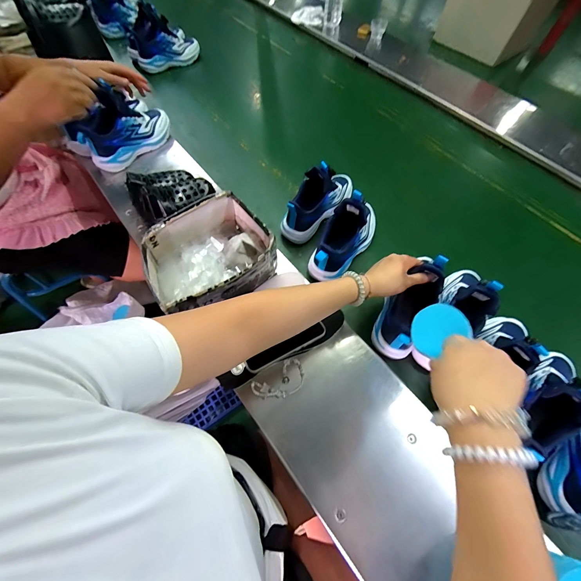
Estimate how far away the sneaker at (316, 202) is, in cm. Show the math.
Opposite edges: (345, 174), (285, 238)
Actual span across the view: about 20.0 cm
Span in the image = sqrt((345 - 285)^2 + (238 - 174)^2) = 88 px
Focal length: about 280 px
Depth = focal length * actual span / span in the image = 280 * 20.0 / 88 = 63.6 cm
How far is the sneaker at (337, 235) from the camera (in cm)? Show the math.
Opposite edges: (364, 198), (313, 279)
Actual span across the view: about 20.2 cm
Span in the image = sqrt((364 - 313)^2 + (279 - 198)^2) = 96 px
Depth = focal length * actual span / span in the image = 280 * 20.2 / 96 = 58.9 cm
